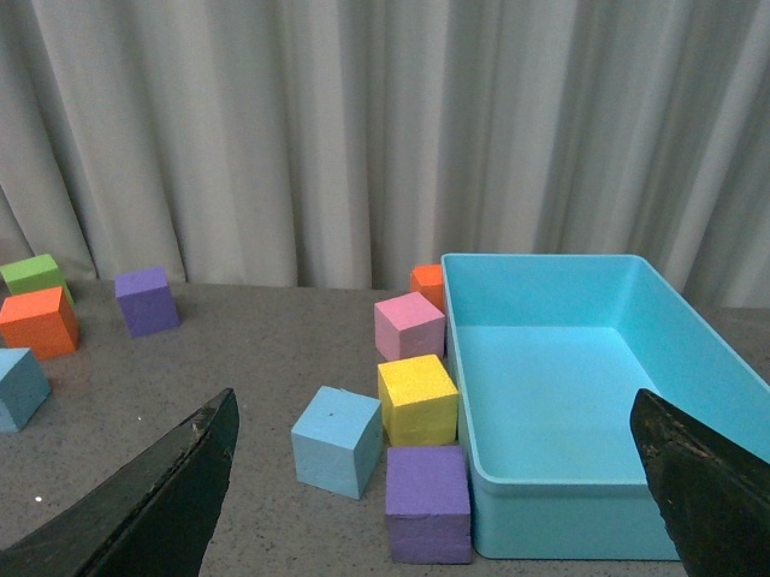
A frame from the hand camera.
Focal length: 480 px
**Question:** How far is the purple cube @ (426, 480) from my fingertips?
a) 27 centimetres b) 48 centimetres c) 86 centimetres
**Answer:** a

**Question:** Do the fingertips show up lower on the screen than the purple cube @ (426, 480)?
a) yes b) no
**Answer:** b

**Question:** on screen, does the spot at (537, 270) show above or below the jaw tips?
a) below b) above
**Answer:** b

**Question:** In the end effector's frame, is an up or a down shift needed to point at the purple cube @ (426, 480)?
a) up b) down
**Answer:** b

